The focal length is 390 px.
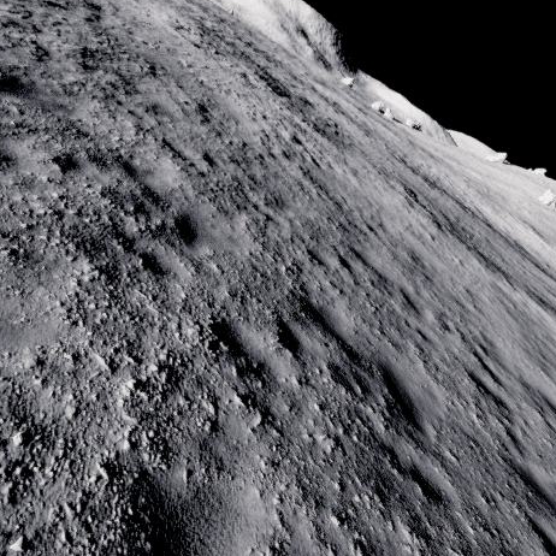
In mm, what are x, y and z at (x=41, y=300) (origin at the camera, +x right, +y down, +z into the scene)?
(-2106, 192, 3440)

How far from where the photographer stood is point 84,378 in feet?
10.1

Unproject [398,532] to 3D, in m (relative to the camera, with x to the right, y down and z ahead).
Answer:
(1.12, 2.36, 3.61)

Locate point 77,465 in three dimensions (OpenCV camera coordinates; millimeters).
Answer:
(-1314, 1222, 2551)

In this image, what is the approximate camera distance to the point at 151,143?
320 inches

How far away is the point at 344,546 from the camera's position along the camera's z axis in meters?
3.17

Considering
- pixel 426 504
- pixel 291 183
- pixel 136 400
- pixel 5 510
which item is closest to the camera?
pixel 5 510

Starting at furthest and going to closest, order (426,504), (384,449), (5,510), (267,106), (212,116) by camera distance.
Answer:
(267,106), (212,116), (384,449), (426,504), (5,510)

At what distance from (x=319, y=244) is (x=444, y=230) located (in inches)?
536

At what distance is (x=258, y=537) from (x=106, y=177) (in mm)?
5296

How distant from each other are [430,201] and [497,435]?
21.8 metres

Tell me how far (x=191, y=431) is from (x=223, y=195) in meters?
5.73

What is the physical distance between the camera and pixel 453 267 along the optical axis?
1455 centimetres

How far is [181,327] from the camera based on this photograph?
4165mm

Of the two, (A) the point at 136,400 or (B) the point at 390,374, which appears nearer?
(A) the point at 136,400

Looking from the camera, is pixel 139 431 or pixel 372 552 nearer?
pixel 139 431

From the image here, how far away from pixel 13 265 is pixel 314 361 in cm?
354

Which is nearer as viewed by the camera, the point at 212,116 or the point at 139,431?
the point at 139,431

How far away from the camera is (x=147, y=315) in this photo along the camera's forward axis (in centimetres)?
403

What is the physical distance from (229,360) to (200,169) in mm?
5609

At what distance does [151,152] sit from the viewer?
25.5 feet

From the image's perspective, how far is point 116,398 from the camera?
3.08 metres

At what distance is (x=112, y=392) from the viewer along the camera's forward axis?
3104 mm
